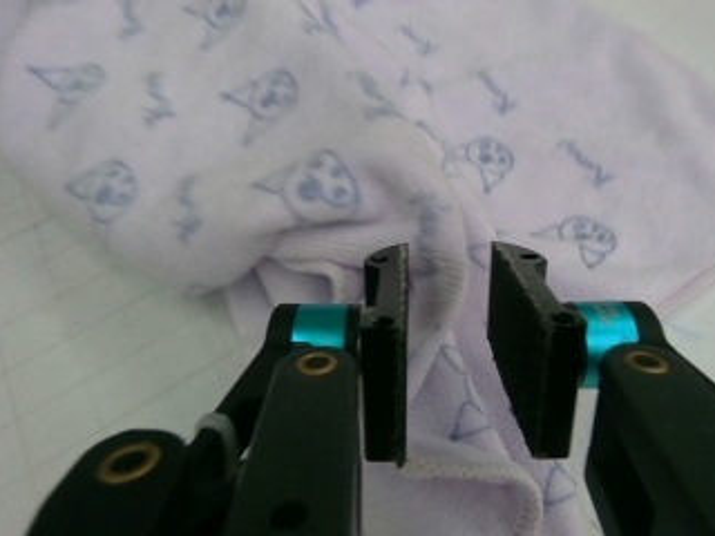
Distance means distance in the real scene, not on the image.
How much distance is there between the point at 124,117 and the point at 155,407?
9.8 centimetres

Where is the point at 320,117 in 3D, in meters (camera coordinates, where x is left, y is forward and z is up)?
(0.012, 0.162, 0.050)

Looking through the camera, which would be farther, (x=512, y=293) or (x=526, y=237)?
(x=526, y=237)

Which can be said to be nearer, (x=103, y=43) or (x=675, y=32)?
(x=103, y=43)

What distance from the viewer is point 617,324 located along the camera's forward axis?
0.254 feet

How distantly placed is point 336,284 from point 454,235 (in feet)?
0.139

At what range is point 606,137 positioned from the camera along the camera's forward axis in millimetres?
195

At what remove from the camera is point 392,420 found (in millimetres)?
82

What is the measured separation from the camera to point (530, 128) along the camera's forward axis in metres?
0.202

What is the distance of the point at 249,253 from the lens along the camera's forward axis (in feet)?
0.533

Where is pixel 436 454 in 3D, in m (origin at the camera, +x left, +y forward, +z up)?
(-0.020, 0.121, -0.047)

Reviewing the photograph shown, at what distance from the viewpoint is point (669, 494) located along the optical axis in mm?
49

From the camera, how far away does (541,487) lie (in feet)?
0.424

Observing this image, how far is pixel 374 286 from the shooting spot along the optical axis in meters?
0.106

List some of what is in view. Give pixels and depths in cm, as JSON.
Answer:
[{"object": "towel", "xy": [296, 144], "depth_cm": 16.0}]

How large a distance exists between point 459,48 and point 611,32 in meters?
0.074

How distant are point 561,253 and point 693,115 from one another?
94 millimetres
